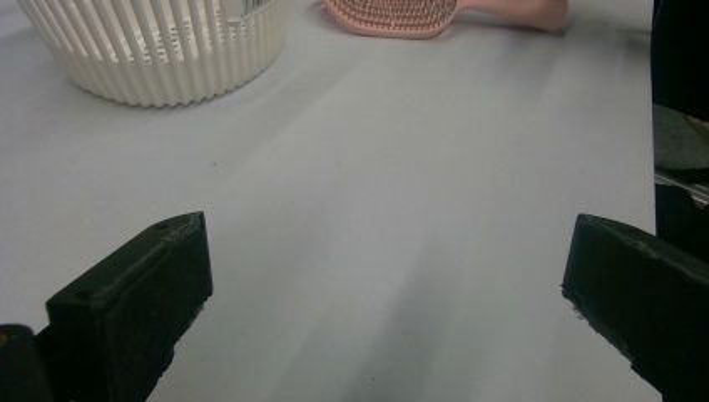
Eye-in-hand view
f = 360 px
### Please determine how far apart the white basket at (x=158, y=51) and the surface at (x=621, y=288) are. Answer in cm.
21.1 centimetres

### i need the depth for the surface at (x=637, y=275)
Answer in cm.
6.9 centimetres

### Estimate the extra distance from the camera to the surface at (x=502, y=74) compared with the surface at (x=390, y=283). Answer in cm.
12.4 centimetres

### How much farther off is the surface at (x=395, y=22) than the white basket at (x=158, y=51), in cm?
11.8 centimetres

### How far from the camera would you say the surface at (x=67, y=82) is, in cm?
21.8 centimetres

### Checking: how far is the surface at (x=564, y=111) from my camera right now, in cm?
26.7 centimetres

